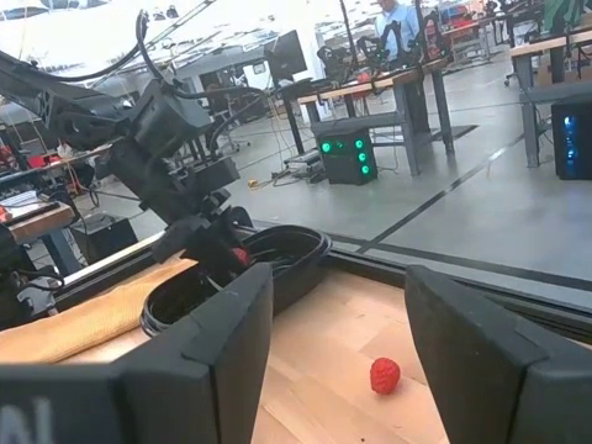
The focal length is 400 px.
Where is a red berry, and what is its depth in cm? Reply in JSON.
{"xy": [384, 375], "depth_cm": 30.8}
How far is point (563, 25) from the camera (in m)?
2.733
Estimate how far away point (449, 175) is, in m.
3.102
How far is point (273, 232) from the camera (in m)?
0.568
